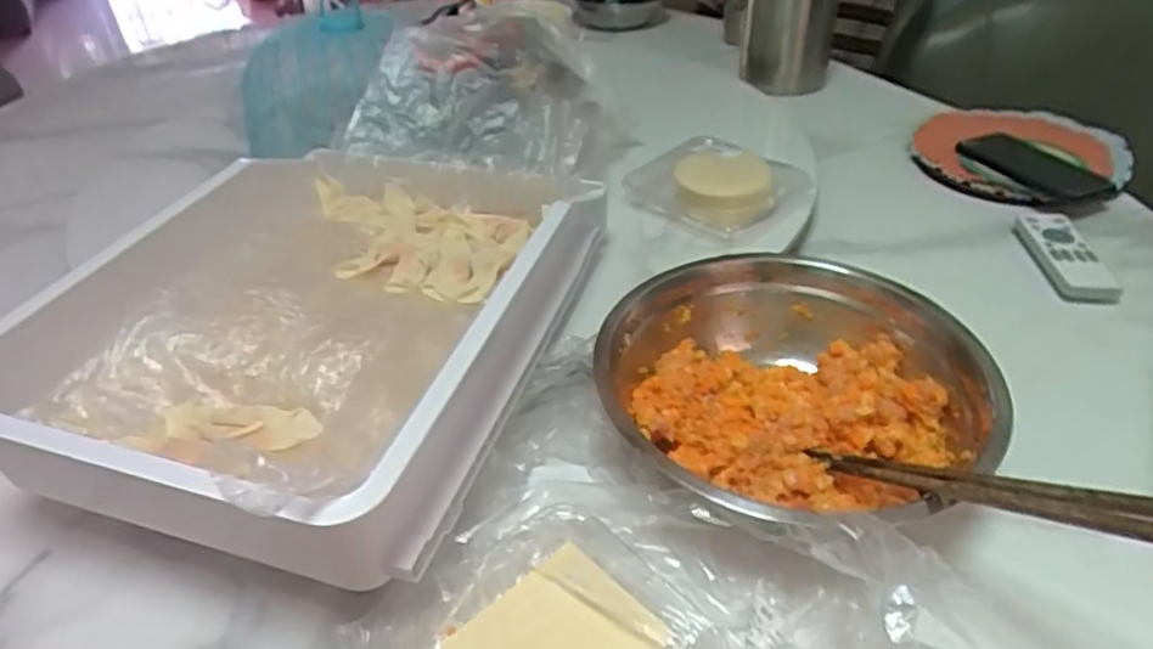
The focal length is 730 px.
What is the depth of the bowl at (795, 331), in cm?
45.5
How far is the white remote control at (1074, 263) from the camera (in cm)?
62.0
